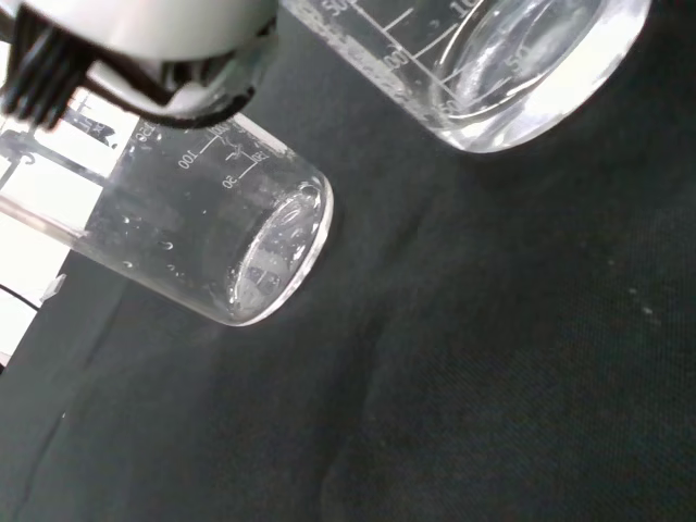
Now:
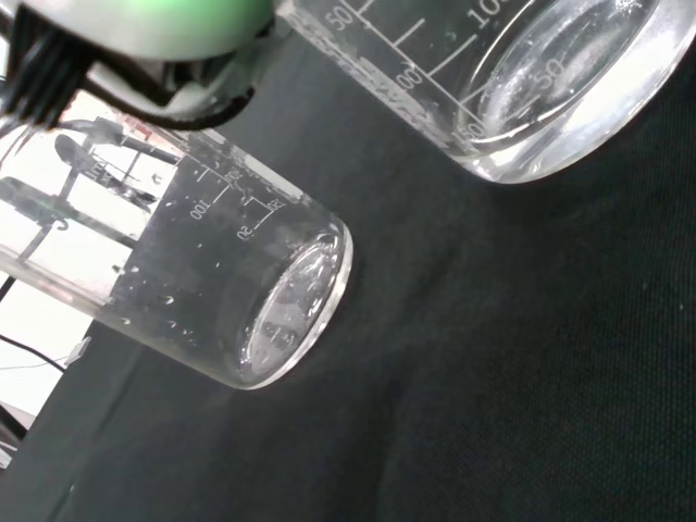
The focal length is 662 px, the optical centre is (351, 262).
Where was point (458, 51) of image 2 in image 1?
[441, 37]
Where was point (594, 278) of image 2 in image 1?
[545, 237]
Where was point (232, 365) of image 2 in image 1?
[222, 305]
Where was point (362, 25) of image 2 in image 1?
[355, 12]
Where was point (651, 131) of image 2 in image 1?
[599, 111]
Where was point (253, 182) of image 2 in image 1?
[240, 136]
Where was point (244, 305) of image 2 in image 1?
[235, 250]
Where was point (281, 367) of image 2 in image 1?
[268, 306]
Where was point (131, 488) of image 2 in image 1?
[125, 414]
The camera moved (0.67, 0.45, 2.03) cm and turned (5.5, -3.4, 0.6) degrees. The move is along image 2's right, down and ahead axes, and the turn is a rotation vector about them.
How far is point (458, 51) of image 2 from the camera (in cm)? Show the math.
Match in image 1: (441, 37)
Lens distortion: small
Corrected for the turn = (441, 37) rotated by (-5.5, 3.4, -0.6) degrees = (476, 103)
Shift in y = 103 - 51 = 52 px
Pixels from centre = 103 - 262 = -159 px
Depth = (focal length * move down - pixels from centre * move ahead) / shift = (662 * 0.45 - (-159) * 2.03) / 52 = (297.9 - (-322.77)) / 52 = 620.67 / 52 = 11.9 cm
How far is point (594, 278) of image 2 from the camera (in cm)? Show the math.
Match in image 1: (545, 237)
Lens distortion: small
Corrected for the turn = (545, 237) rotated by (-5.5, 3.4, -0.6) degrees = (589, 298)
Shift in y = 298 - 278 = 20 px
Pixels from centre = 298 - 262 = 36 px
Depth = (focal length * move down - pixels from centre * move ahead) / shift = (662 * 0.45 - 36 * 2.03) / 20 = (297.9 - 73.08) / 20 = 224.82 / 20 = 11.2 cm
